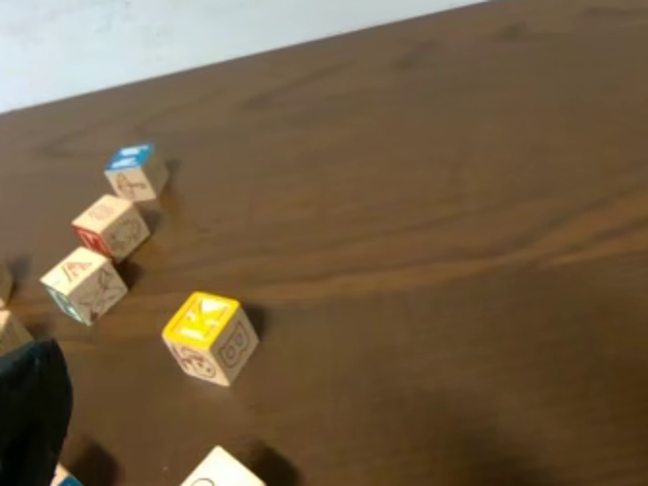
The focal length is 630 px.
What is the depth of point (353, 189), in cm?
40.6
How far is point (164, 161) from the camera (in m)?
0.492
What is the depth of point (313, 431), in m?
0.273
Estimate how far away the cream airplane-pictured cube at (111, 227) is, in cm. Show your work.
Actual size ≈ 3.9 cm
Opposite edges: (91, 205), (132, 251)
Apparent size = sqrt((132 - 91)^2 + (251 - 205)^2) = 62 px
Depth = focal length * actual size / apparent size = 630 * 3.9 / 62 = 39.6 cm
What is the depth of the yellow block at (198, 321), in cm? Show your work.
Actual size ≈ 2.7 cm
Opposite edges: (182, 343), (218, 297)
Apparent size = sqrt((218 - 182)^2 + (343 - 297)^2) = 58 px
Depth = focal length * actual size / apparent size = 630 * 2.7 / 58 = 29.3 cm
